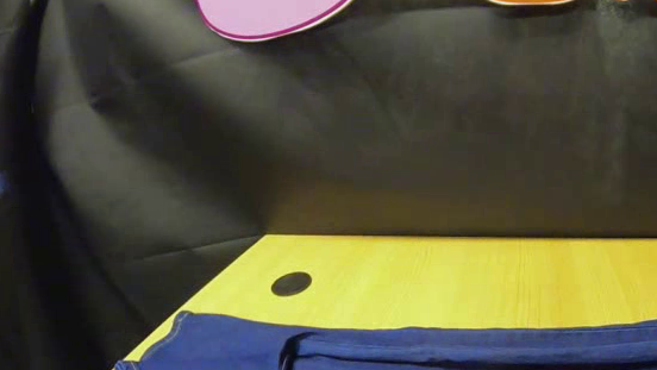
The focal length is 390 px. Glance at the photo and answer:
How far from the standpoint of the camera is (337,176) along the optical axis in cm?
50.2

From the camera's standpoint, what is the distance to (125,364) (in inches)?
12.74

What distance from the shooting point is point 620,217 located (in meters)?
0.36

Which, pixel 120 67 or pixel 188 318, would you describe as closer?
pixel 188 318

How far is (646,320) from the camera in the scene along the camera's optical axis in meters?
0.24

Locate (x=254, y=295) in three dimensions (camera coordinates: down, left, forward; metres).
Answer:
(0.153, 0.097, 0.452)

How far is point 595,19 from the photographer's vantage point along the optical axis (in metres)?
0.29

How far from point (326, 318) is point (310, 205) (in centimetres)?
21.1

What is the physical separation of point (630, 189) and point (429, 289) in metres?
0.28

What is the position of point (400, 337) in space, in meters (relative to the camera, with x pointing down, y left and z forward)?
(0.148, -0.060, 0.299)

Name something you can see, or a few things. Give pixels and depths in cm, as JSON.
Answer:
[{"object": "black cloth wall", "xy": [392, 130], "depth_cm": 44.1}, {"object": "pale wooden tabletop", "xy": [535, 278], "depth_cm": 35.1}]

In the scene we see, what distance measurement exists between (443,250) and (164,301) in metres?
0.56

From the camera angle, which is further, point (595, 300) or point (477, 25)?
point (477, 25)

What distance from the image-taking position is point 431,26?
365 millimetres

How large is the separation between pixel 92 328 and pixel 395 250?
2.101ft

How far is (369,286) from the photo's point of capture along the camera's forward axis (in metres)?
0.42

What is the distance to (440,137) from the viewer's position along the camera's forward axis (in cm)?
42.1

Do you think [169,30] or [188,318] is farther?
[169,30]
